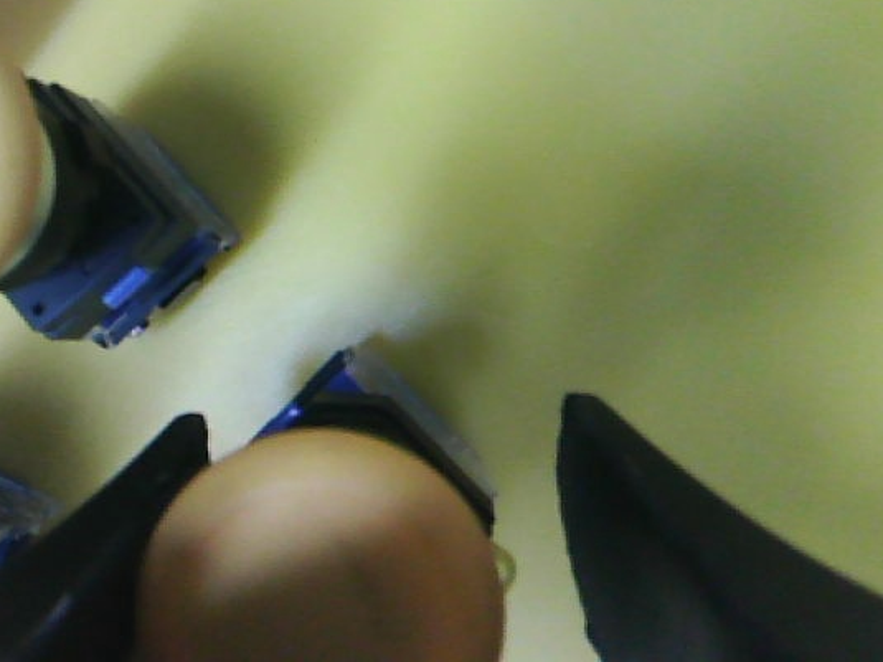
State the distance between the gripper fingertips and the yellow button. 0.041 metres
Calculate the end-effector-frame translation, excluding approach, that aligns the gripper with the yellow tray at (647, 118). 0.049 metres to the right / 0.039 metres up
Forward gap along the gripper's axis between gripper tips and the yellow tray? 0.059 metres
